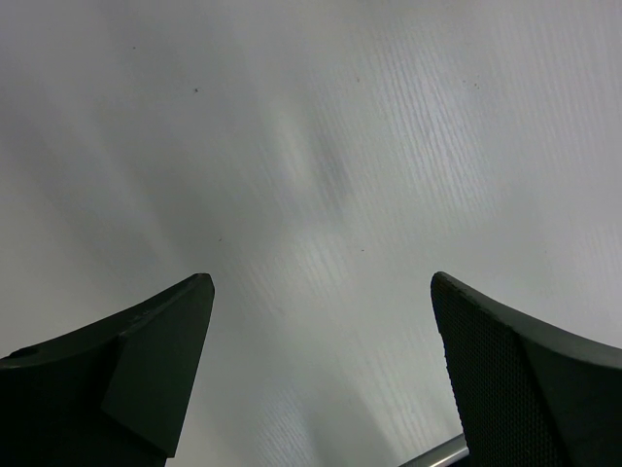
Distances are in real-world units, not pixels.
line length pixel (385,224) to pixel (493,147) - 8 centimetres
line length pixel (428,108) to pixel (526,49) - 7 centimetres
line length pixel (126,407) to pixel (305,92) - 17 centimetres
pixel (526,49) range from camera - 22 centimetres
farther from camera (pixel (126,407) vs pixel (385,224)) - pixel (385,224)
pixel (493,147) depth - 23 centimetres
